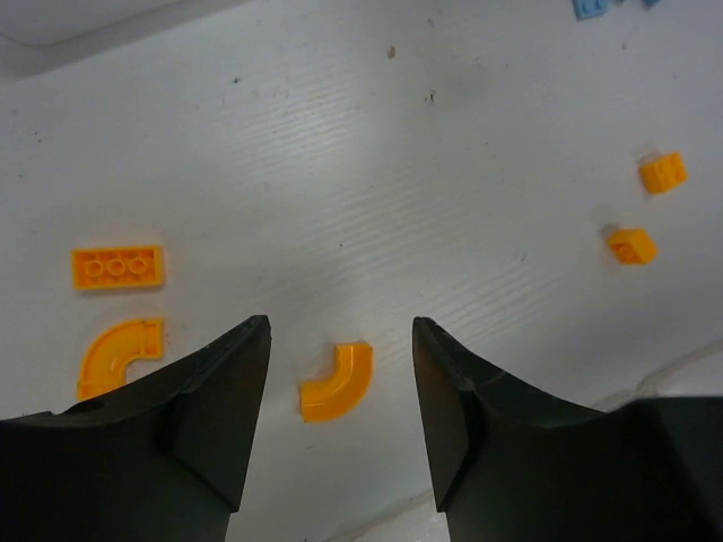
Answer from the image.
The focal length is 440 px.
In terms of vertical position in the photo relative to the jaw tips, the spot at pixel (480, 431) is further down.
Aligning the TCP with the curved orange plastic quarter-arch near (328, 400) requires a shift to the left.
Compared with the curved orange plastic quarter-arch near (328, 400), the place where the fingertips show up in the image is higher.
